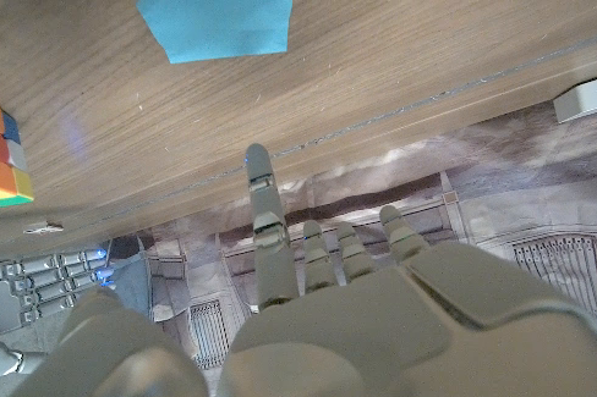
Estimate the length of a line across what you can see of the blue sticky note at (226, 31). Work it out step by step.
Physical size ≈ 7.4 cm
Edge pixels: (152, 31), (286, 31)
Size in the image = 286 - 152 = 134 px
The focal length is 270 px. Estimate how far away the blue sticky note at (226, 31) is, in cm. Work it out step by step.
Depth = focal length · physical size / size in the image = 270 · 7.4 / 134 = 14.9 cm
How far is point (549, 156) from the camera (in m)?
0.55
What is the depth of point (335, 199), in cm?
68.1
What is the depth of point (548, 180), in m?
0.55
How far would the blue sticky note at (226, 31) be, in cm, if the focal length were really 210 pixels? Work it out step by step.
Depth = focal length · physical size / size in the image = 210 · 7.4 / 134 = 11.6 cm
